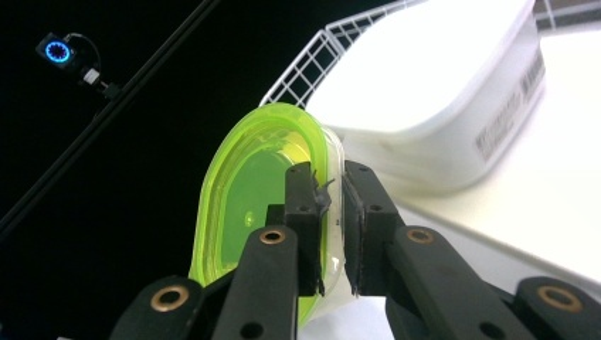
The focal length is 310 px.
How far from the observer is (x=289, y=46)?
1.188 metres

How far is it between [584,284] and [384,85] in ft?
0.418

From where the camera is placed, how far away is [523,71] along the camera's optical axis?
6.27 inches

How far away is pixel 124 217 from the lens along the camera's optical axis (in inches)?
43.85

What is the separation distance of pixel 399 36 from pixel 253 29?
3.398 ft

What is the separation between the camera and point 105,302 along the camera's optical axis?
46.40 inches

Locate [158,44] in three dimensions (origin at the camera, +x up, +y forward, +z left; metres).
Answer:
(0.420, 1.029, 0.477)

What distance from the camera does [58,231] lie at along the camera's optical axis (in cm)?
104.0

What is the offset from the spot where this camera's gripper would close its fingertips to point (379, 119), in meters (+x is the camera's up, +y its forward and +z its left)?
(0.033, 0.049, -0.033)

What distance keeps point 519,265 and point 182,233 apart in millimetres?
1230

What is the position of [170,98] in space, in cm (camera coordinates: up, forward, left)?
(24.8, 106.8, 44.9)

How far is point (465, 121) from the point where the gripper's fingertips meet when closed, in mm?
81

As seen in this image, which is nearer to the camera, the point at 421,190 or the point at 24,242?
the point at 421,190

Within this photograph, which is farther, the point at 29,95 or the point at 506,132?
the point at 29,95

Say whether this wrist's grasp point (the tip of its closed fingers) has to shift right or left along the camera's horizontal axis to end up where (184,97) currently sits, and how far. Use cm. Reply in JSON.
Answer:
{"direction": "left", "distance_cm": 41.5}

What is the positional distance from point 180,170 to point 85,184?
30.5 centimetres

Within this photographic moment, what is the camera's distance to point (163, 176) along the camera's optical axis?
3.714ft

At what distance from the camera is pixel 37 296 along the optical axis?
3.515 ft

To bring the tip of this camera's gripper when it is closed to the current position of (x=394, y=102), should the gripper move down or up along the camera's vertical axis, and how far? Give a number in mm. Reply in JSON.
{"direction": "up", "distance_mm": 42}

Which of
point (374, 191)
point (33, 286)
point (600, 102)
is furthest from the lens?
point (33, 286)

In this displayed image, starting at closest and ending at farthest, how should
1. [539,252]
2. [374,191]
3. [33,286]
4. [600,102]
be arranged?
[374,191], [539,252], [600,102], [33,286]

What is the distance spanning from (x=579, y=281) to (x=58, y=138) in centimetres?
124.4

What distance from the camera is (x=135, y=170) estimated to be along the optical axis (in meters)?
1.086

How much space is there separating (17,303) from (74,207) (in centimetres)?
38.7

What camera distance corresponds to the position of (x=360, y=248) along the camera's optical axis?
81mm

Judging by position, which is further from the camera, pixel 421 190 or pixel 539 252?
pixel 421 190

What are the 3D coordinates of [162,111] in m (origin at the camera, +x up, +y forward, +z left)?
(0.203, 1.068, 0.479)
